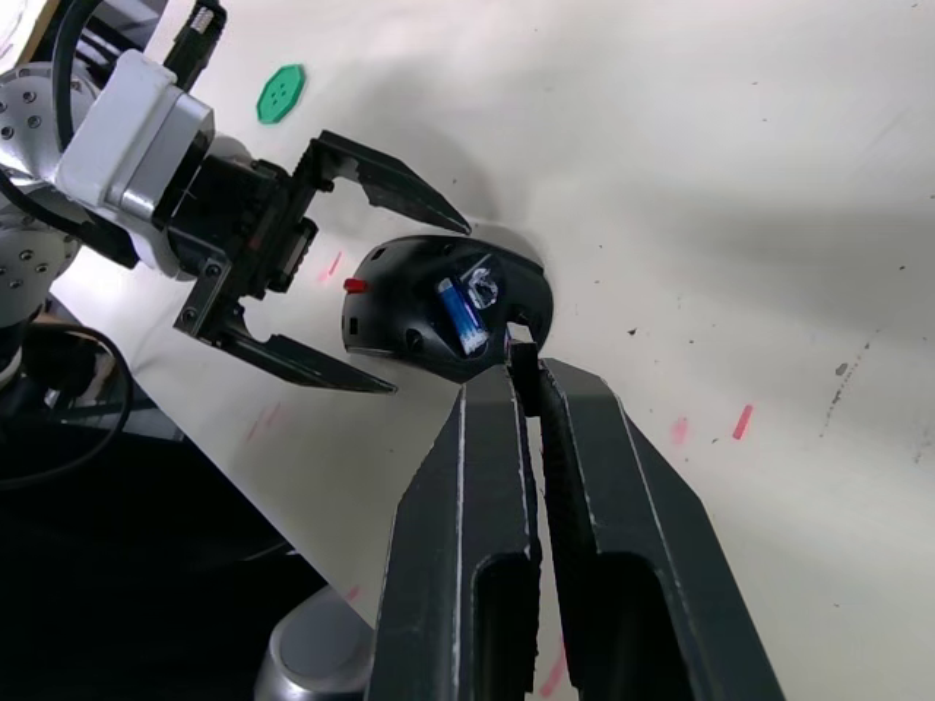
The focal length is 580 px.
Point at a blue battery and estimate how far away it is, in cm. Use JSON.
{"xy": [472, 335], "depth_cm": 22.1}
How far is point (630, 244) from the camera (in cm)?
21.6
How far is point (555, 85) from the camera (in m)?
0.263
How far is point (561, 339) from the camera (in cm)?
22.1
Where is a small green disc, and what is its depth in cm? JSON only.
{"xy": [284, 88], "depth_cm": 41.1}
